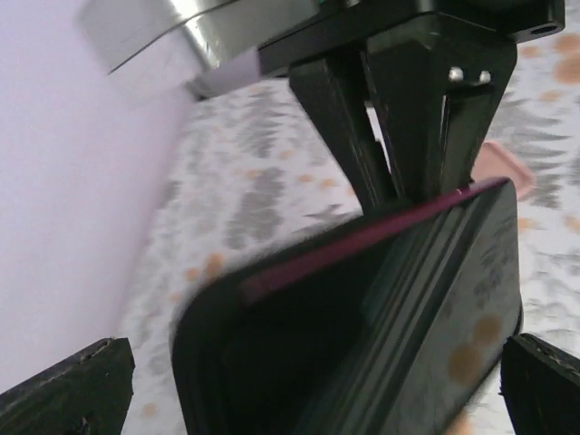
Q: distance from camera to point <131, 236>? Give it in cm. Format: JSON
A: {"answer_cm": 60.9}
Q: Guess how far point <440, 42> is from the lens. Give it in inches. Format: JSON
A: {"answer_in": 3.9}
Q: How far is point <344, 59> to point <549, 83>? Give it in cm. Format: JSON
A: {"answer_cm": 39.6}
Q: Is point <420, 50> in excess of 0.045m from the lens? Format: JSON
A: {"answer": true}
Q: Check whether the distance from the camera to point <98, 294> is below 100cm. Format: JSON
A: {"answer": true}
